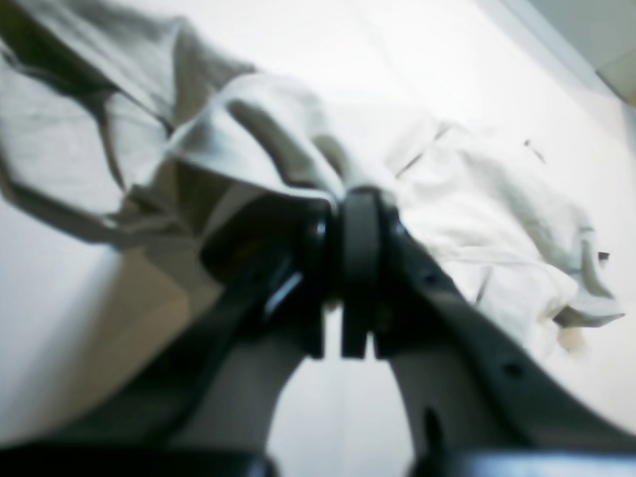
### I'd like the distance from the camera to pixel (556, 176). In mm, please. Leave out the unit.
537

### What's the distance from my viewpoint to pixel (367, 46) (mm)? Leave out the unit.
411

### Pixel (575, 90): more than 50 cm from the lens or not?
yes

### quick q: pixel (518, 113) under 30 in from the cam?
yes

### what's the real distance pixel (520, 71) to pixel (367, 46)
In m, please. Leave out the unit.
0.299

